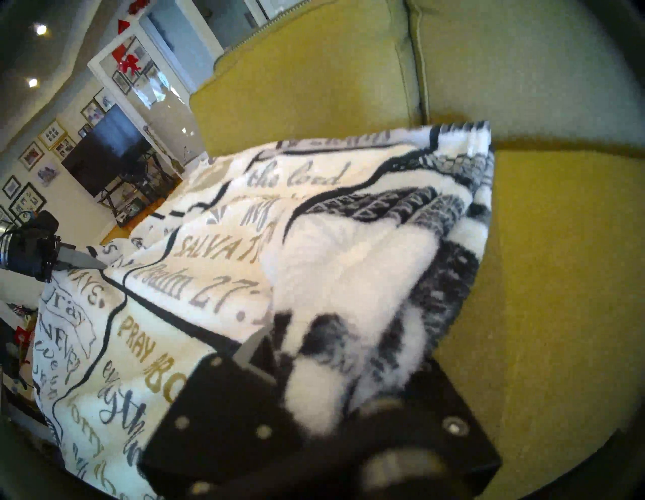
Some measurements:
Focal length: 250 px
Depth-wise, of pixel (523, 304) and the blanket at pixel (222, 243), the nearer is pixel (523, 304).
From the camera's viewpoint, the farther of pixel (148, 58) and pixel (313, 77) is pixel (148, 58).
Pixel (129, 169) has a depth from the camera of 316.0cm.
